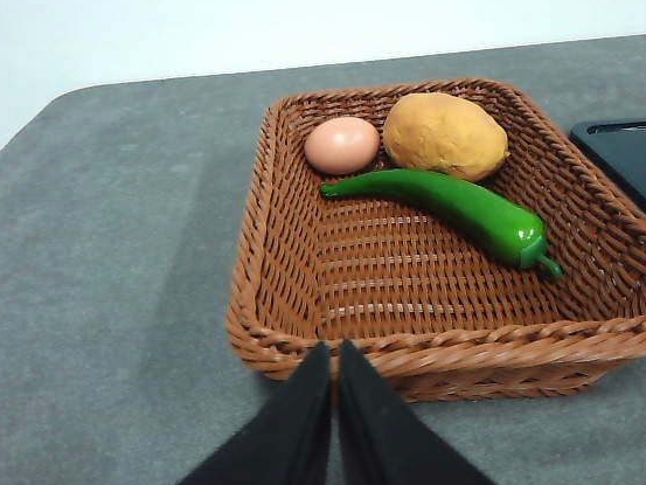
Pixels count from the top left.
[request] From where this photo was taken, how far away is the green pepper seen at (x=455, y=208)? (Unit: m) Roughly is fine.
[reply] 0.33
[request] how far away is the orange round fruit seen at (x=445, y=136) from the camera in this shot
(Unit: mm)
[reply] 360
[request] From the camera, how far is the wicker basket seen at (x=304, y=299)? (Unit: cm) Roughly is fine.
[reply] 29
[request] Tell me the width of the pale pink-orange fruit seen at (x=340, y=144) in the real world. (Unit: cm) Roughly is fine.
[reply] 6
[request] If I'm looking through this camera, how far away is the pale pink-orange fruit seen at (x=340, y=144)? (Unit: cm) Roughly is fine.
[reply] 40
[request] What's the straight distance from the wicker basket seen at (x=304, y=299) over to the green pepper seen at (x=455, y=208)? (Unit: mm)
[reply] 111
